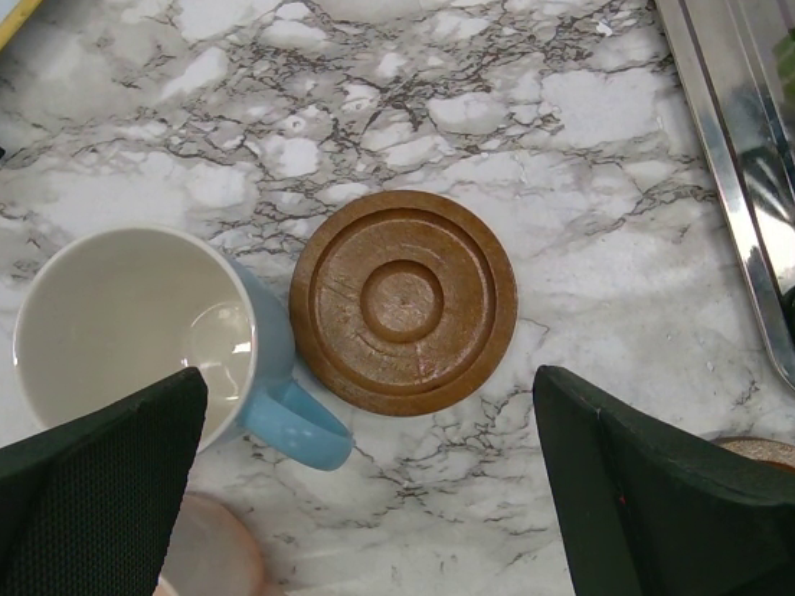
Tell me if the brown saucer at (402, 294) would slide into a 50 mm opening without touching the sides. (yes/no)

no

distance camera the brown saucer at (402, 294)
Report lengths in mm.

The camera is 276 mm from the brown saucer at (402, 294).

